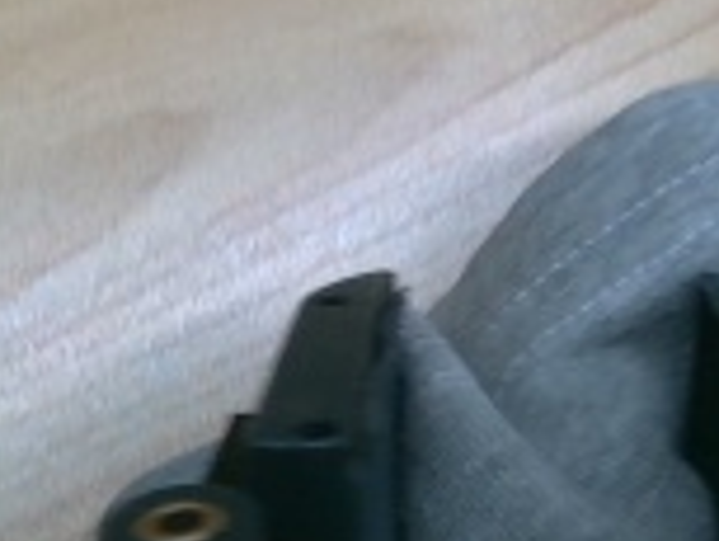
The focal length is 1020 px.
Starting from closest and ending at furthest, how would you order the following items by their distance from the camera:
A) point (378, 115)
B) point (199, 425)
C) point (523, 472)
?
point (523, 472)
point (199, 425)
point (378, 115)

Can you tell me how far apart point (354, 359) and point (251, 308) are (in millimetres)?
41

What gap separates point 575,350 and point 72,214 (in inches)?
2.45

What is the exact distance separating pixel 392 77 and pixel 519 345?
0.05 m

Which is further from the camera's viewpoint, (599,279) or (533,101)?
(533,101)

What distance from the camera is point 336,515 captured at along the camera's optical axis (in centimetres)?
7.3

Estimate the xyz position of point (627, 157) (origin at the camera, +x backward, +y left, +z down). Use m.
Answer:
(-0.106, -0.028, -0.012)

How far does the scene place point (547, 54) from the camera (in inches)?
5.76

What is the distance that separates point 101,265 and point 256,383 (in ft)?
0.07

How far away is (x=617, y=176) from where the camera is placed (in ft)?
0.34

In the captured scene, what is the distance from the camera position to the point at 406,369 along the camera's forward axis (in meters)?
0.10

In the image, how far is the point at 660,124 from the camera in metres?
0.11

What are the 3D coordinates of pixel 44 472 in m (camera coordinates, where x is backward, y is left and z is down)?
(-0.112, 0.034, 0.022)

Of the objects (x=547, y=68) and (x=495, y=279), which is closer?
(x=495, y=279)

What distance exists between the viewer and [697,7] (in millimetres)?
155

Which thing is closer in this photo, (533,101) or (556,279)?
(556,279)

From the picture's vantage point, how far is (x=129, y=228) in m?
0.12

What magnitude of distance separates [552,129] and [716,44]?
0.109 ft

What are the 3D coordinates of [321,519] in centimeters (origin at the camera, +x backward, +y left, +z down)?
(-7.3, 0.3, 1.8)

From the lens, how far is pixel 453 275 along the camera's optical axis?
0.13 meters

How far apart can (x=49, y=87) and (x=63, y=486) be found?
0.05 meters

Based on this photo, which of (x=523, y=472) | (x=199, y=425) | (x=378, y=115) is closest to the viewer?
(x=523, y=472)

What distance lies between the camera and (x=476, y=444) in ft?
0.30
